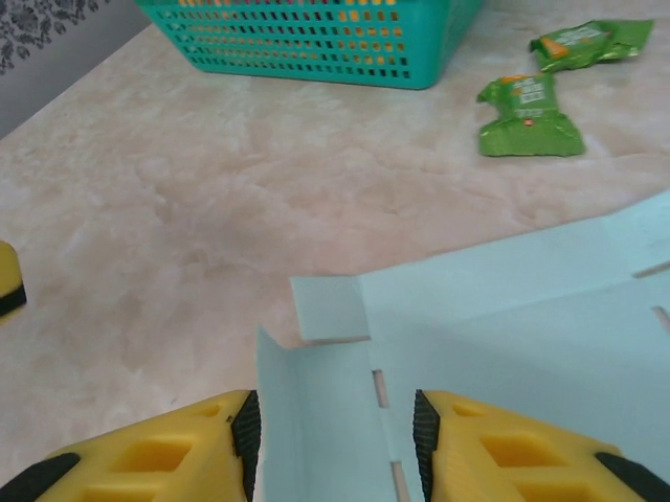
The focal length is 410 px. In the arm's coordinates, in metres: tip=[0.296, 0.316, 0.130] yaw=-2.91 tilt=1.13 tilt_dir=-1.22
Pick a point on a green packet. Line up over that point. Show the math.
Green packet: pixel (594, 42)
Spot straight below the gripper: (399, 491)
Offset right in the image ~ 0.180 m
Offset up in the image ~ 0.288 m
Image right, in the arm's axes = (cos(yaw), sin(yaw)) = (cos(-2.91), sin(-2.91)) = (-0.973, -0.230)
Image up, in the arm's axes = (-sin(yaw), cos(yaw)) = (0.230, -0.973)
Move = offset right * image right + offset up * image up = 0.180 * (-0.973, -0.230) + 0.288 * (0.230, -0.973) = (-0.109, -0.322) m
New position = tip + move = (0.296, 0.316) + (-0.109, -0.322) = (0.187, -0.006) m
Distance to move = sqrt((-0.109)**2 + (-0.322)**2) = 0.340 m
Lined up already (within 0.02 m)? 0.340 >= 0.02, so no
